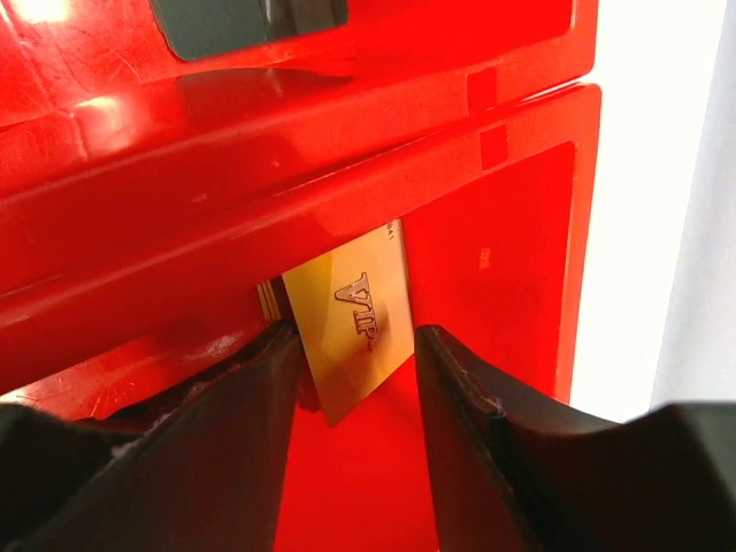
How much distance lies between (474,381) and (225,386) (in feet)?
0.16

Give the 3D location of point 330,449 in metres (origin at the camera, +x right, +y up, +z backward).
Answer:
(-0.012, -0.063, -0.160)

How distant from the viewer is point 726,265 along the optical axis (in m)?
0.36

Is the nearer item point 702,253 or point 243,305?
point 243,305

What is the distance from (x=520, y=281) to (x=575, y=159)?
0.127 feet

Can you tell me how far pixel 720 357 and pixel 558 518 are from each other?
0.46 m

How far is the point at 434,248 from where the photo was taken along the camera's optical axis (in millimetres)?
150

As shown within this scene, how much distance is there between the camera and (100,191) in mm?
54

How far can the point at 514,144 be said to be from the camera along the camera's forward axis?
0.09 m

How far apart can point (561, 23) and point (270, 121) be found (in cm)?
6.5

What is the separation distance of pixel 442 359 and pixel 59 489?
0.08 metres

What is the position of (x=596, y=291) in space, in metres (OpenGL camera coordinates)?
(0.155, -0.013, -0.300)

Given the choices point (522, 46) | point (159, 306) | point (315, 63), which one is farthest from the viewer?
point (315, 63)

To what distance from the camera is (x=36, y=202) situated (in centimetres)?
5.1

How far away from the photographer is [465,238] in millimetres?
136

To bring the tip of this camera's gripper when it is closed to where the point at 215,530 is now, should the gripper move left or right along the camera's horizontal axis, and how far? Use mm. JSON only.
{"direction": "left", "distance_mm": 21}

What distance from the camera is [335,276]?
14.2cm

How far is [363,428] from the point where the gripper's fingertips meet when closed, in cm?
4.3

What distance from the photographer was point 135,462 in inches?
1.85

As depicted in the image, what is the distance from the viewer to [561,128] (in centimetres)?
9.3

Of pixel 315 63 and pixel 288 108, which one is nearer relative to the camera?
pixel 288 108

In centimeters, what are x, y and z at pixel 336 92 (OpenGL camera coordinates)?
(-0.4, 2.7, -6.8)

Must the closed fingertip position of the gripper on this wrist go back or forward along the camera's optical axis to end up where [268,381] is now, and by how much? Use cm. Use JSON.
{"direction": "back", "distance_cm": 4.9}

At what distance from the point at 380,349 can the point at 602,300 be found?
0.21m

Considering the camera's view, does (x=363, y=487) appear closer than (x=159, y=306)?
No

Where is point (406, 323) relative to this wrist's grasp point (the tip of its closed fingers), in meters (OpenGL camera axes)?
(0.018, -0.001, -0.024)

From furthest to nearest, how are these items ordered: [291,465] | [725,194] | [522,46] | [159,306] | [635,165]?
1. [725,194]
2. [635,165]
3. [291,465]
4. [522,46]
5. [159,306]
